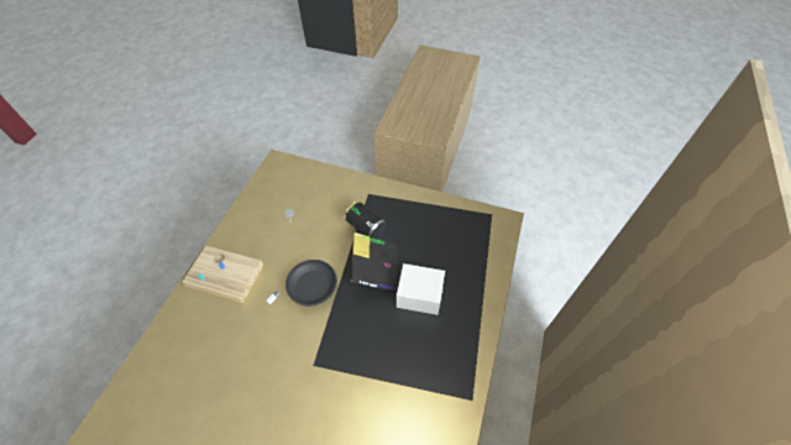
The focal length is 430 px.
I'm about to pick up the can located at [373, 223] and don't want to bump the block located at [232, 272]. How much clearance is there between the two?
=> 0.267 m
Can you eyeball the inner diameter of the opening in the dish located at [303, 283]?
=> 0.133 m
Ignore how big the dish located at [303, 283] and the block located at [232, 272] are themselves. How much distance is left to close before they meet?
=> 0.092 m
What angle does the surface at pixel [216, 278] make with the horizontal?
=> 0 deg
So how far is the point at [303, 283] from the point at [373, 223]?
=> 0.261 m
